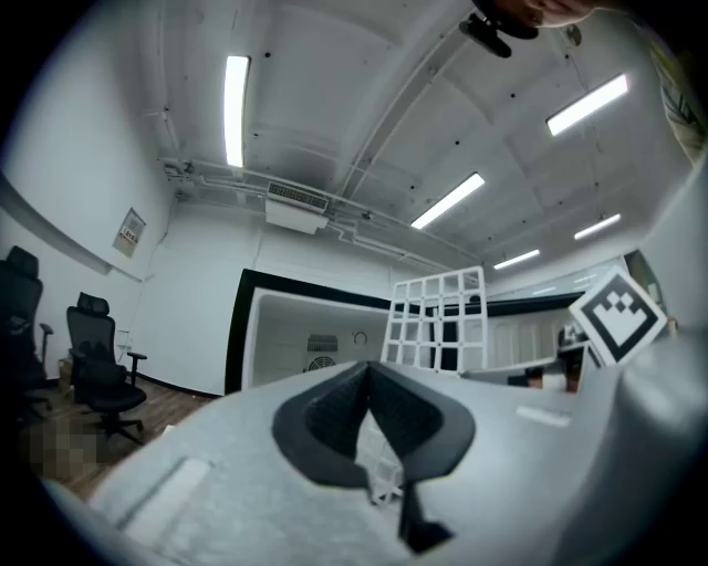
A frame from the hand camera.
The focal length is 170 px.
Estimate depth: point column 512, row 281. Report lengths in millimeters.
About 4041 millimeters
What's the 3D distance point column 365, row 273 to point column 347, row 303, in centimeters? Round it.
About 316 centimeters
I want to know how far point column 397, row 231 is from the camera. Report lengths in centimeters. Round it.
About 354 centimeters
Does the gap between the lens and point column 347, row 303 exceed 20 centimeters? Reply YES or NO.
YES
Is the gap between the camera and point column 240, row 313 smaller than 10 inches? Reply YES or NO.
YES
